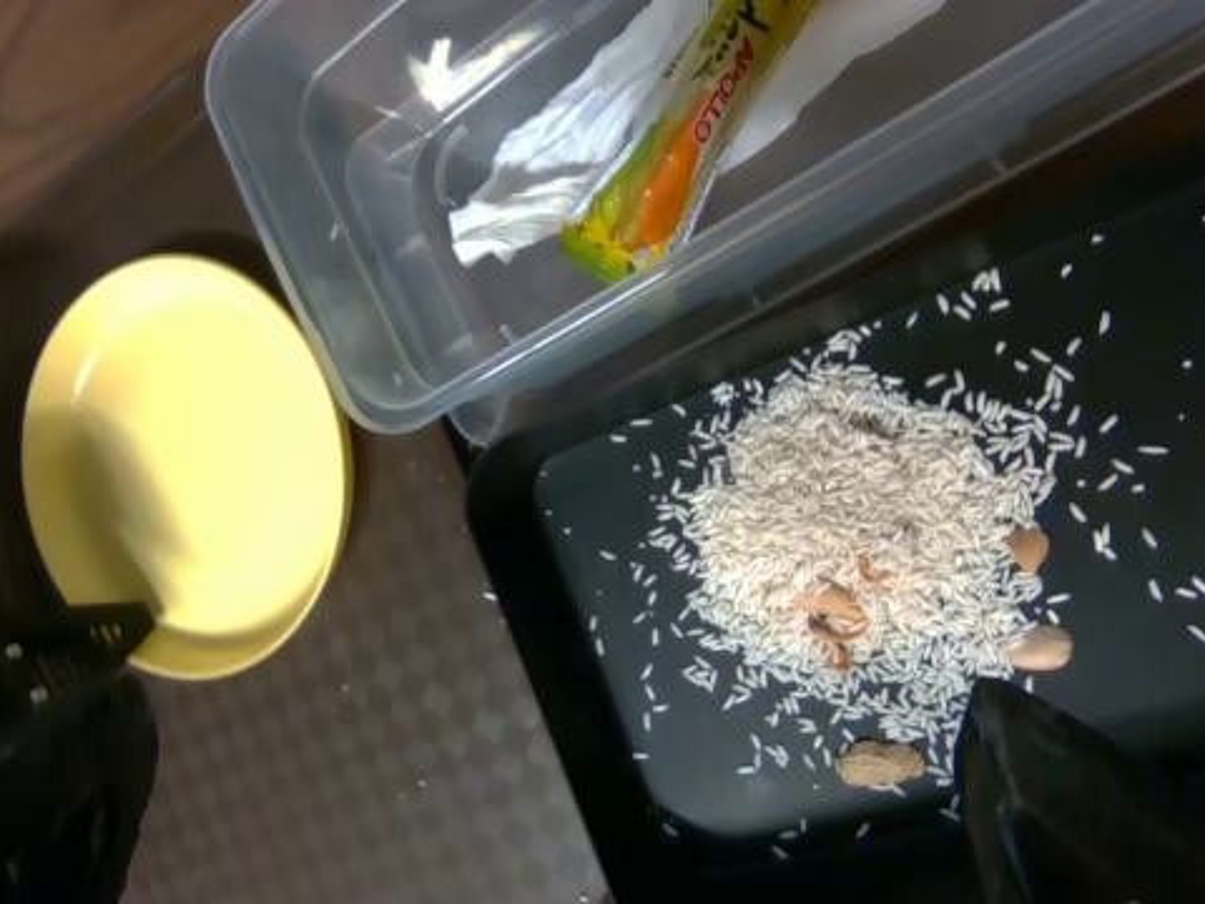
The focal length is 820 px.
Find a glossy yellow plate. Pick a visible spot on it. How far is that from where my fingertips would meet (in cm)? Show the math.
Where the fingertips would meet: at (543, 748), depth: about 9.5 cm
Glossy yellow plate: at (187, 468), depth: about 37.4 cm
Ahead = object depth - fingertip depth = 37.4 - 9.5 = 27.9 cm
Right of the fingertips: about -16.5 cm
Down from the fingertips: about -2.6 cm
Distance = sqrt(ahead^2 + right^2 + down^2) = sqrt(27.9^2 + (-16.5)^2 + (-2.6)^2) = 32.5 cm
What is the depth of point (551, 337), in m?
0.204
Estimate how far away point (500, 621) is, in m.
0.323
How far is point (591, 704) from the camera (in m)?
0.310
